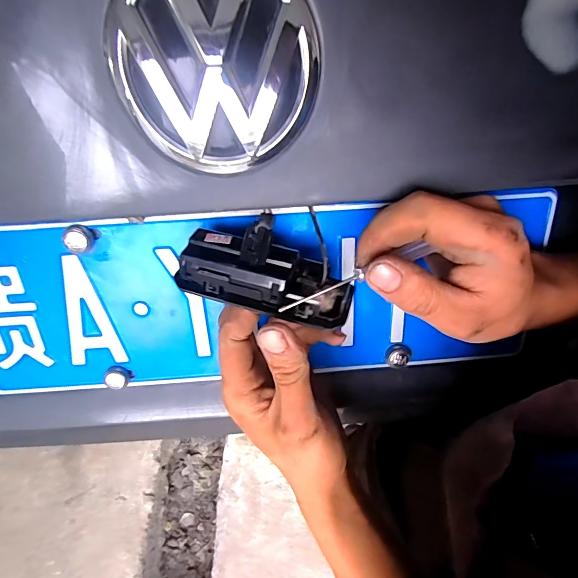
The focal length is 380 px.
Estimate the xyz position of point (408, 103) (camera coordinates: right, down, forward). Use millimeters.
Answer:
(54, -84, 172)

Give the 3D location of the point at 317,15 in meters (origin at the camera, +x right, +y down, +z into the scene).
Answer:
(0.012, -0.114, 0.158)

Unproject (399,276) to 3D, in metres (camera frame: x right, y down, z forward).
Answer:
(0.053, -0.006, 0.181)

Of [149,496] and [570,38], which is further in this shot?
[149,496]

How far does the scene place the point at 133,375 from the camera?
0.30 meters

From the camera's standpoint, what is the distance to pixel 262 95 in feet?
0.73

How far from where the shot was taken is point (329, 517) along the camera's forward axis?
23.4 centimetres

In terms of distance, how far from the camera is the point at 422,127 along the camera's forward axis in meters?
0.18

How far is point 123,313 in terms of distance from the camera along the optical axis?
28.2 centimetres

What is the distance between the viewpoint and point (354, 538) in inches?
9.41

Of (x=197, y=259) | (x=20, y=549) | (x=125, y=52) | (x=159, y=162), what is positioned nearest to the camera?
(x=125, y=52)

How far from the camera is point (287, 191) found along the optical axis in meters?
0.19

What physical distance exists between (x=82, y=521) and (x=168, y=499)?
0.30 meters

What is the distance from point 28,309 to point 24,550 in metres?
1.36

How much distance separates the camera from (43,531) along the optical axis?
3.980 ft

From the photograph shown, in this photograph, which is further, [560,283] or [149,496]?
[149,496]

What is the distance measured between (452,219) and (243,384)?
148 mm

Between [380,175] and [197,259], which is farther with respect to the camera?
[197,259]

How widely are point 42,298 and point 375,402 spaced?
0.28 meters

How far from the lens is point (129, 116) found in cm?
16.9

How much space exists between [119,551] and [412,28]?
1.54m

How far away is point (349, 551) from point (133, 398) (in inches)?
7.56

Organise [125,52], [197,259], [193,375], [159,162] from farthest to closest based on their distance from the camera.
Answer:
[193,375]
[197,259]
[159,162]
[125,52]
